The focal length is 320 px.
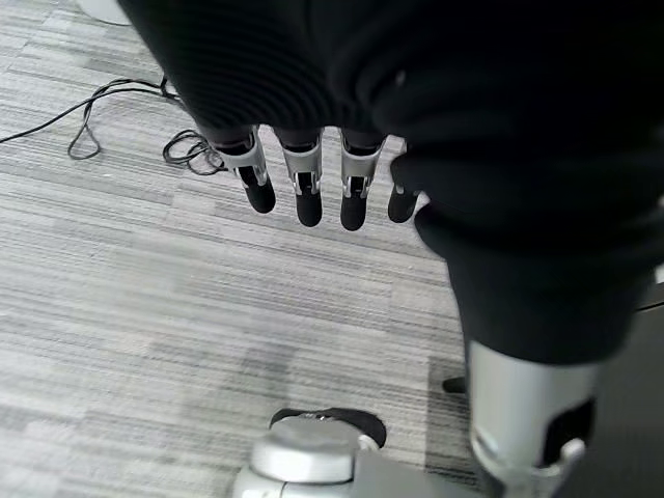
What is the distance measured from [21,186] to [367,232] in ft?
2.161

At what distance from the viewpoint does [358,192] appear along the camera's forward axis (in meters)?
0.185

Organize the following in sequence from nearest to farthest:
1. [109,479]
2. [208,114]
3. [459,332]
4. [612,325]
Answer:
[612,325] → [208,114] → [109,479] → [459,332]

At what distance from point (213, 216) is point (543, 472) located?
24.84 inches

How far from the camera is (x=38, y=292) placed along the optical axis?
544 mm

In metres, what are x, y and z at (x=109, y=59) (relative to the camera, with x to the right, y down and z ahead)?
(-0.523, -0.476, 0.743)

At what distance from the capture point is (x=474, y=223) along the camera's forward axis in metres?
0.060

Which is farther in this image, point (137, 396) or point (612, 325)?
point (137, 396)

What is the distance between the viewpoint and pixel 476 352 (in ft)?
0.256

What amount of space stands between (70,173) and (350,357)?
0.636 meters

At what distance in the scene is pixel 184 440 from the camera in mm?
488

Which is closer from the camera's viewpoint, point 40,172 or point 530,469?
point 530,469

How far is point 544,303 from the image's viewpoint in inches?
2.36

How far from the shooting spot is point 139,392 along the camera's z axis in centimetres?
50.4

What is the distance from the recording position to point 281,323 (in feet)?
1.857

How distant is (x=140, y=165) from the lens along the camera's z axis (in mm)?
650

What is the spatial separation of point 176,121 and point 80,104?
0.675 feet

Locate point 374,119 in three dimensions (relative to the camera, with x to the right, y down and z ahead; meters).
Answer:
(0.007, -0.031, 0.068)

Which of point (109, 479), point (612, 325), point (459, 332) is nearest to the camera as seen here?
point (612, 325)

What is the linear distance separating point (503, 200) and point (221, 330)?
0.557 meters

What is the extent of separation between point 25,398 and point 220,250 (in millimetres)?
358

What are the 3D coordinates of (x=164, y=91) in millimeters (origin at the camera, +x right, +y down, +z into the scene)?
(-386, -391, 725)

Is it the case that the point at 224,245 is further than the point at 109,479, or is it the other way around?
the point at 224,245
